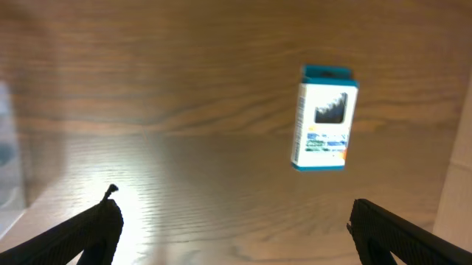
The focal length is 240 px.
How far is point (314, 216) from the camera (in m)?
0.393
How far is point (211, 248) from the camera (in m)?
0.364
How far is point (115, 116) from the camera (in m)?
0.292
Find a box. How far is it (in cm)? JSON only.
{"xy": [328, 87], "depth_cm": 32.2}
